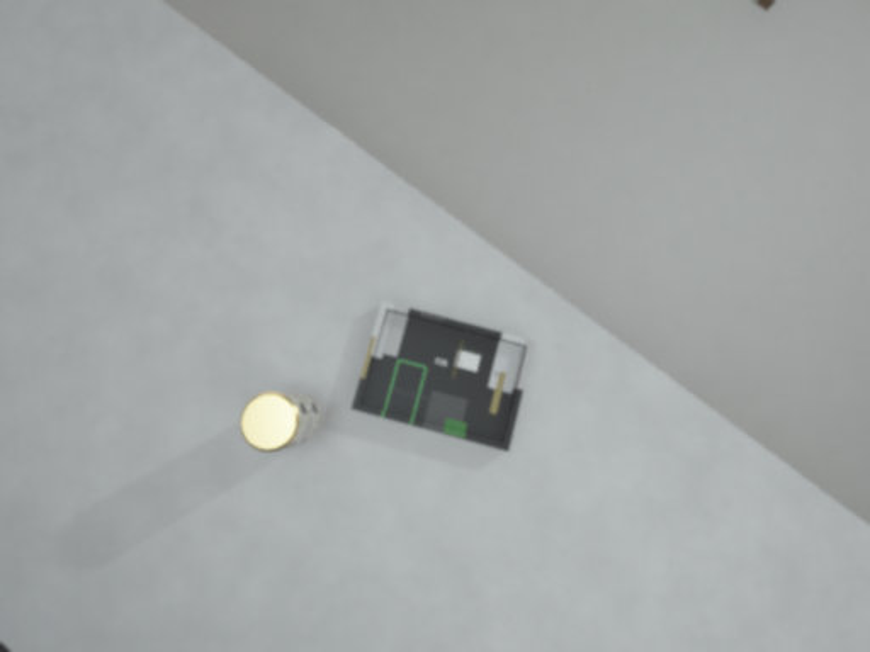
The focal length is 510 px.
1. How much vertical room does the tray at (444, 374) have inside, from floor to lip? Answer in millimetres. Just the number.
14
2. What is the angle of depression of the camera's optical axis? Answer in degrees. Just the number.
82
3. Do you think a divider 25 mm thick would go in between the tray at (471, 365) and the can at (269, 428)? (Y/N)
Y.
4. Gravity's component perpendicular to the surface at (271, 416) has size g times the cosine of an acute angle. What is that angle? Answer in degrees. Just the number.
0
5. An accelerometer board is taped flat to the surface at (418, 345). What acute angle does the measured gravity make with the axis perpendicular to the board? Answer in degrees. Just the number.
0
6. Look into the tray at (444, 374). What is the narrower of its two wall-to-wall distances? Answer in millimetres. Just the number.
131
